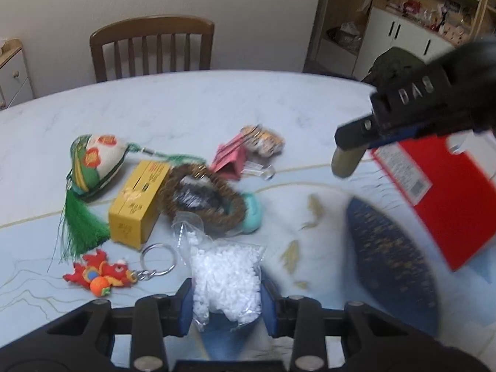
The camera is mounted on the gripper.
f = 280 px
### Which side of the image, right or left, is farther from the yellow box at pixel x=134, y=211?
right

### Would cropping away the left half of the photo leave the yellow box at pixel x=134, y=211 in it?
no

